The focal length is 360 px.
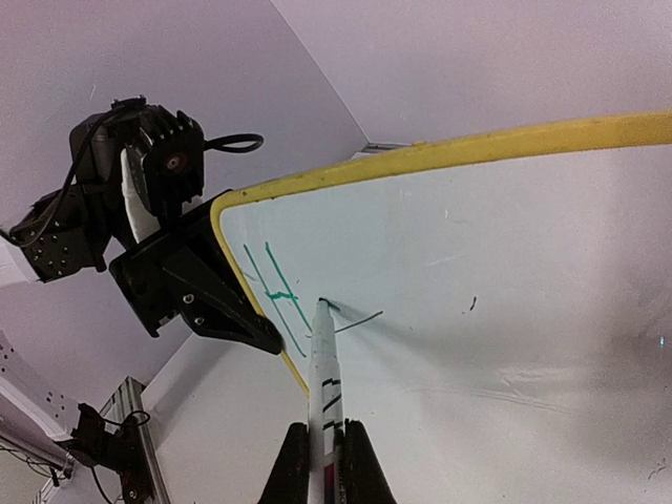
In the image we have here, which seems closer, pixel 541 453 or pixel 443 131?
pixel 541 453

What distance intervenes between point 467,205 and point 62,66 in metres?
0.69

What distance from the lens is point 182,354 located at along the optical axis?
661 millimetres

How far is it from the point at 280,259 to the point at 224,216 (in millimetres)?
34

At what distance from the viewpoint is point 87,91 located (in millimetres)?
494

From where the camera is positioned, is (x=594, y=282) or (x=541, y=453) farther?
(x=541, y=453)

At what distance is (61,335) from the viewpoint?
0.57 m

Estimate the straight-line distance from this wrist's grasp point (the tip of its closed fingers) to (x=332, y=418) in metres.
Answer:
0.005

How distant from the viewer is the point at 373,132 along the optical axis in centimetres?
77.3

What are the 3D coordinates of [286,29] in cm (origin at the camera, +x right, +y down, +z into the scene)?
(-8.7, -46.5, 65.3)

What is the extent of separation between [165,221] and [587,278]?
0.22 m

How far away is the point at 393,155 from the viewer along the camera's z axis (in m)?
0.09

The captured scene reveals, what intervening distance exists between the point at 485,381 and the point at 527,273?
1.96 inches

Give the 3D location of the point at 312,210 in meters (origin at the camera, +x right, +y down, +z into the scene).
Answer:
(-0.005, -0.014, 0.118)

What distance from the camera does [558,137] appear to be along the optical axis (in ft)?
0.20

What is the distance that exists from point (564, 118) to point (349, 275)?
0.43m

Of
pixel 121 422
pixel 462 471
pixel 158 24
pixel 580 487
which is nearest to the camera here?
pixel 580 487

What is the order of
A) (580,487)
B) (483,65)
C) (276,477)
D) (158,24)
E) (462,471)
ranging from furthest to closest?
(158,24)
(483,65)
(462,471)
(580,487)
(276,477)

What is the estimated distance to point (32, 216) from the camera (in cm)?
24.1

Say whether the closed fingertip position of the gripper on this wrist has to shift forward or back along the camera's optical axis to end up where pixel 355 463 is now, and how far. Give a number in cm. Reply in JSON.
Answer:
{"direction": "back", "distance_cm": 2.1}

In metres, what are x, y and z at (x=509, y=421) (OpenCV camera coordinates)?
(0.069, 0.064, 0.116)

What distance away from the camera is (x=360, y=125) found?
78.5cm

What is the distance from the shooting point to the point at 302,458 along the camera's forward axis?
0.247 feet

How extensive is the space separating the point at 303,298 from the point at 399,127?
621mm

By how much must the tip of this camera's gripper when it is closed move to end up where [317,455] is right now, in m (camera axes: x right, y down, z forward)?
(-0.005, 0.000, -0.011)

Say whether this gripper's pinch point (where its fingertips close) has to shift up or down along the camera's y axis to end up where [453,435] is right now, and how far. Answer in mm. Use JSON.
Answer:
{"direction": "down", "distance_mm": 29}
